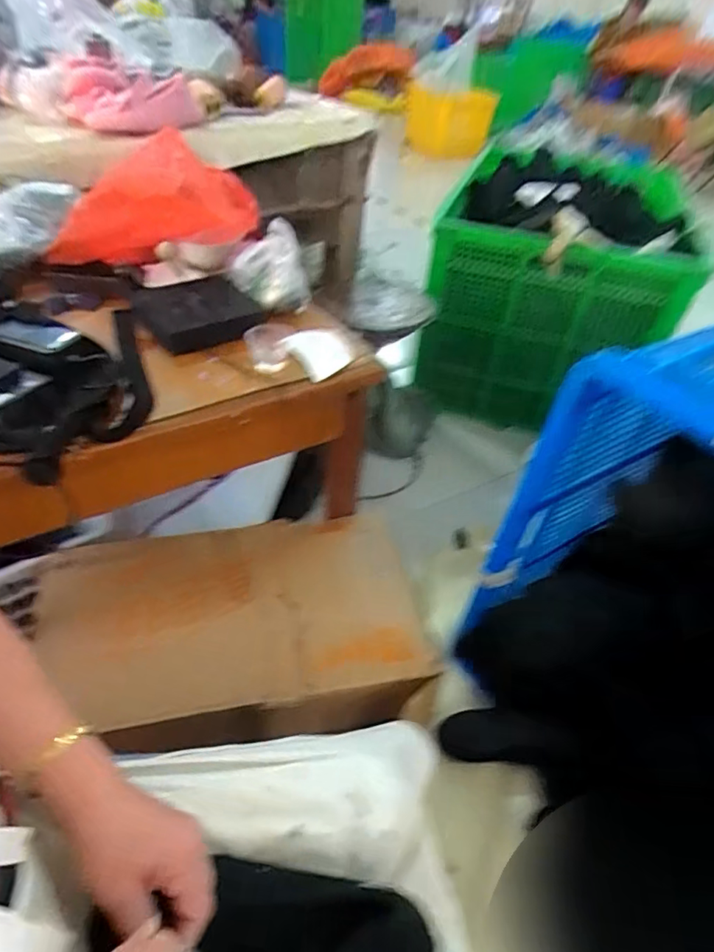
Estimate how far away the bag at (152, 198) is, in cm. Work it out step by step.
Opposite edges: (44, 257), (258, 210)
True span ≈ 34.1 cm
Span in pixels = sqrt((258 - 44)^2 + (257 - 210)^2) = 219 px
Focal length ≈ 530 px
Depth = focal length * true span / span in pixels = 530 * 34.1 / 219 = 82.5 cm
